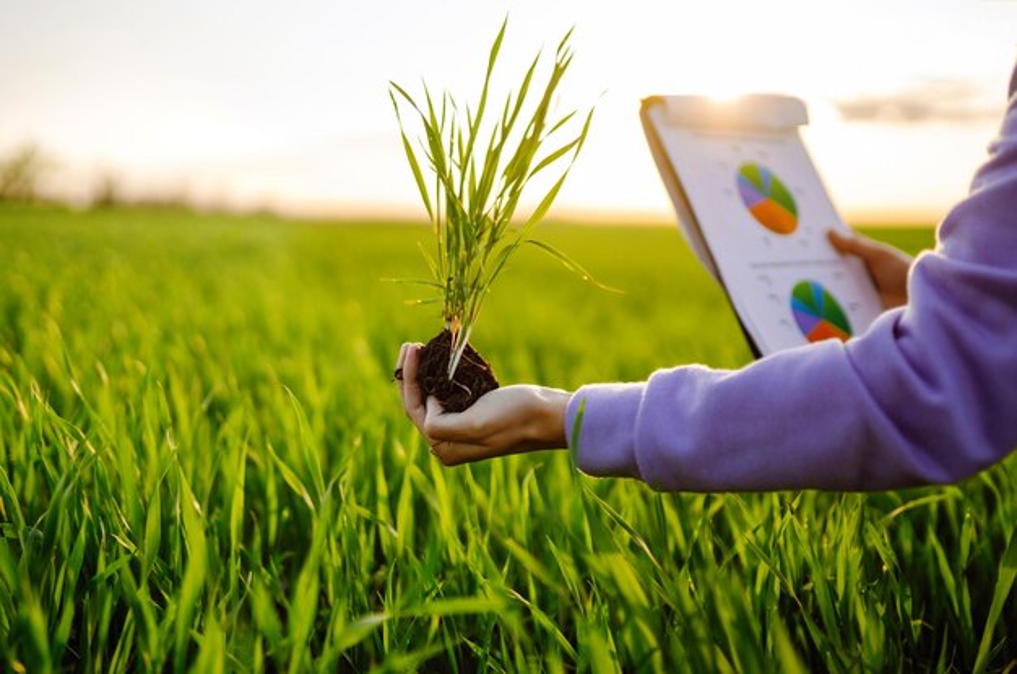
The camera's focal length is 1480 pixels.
The estimated depth of the surface at x=497, y=413 from the camera is 47.4 inches.
The dark soil appears at a camera distance of 49.6 inches.
From the viewpoint of this photo, the sleeve cuff is 45.9 inches away.
The distance from the sleeve cuff near x=605, y=429 to the dark soil near x=462, y=380 is 6.1 inches.
The range from the camera to the surface at x=977, y=351 is 40.4 inches.
The surface at x=977, y=351 and the surface at x=801, y=229 are 27.2 inches apart.
Of the pair the surface at x=801, y=229 and the surface at x=718, y=455, the one farther out is the surface at x=801, y=229.
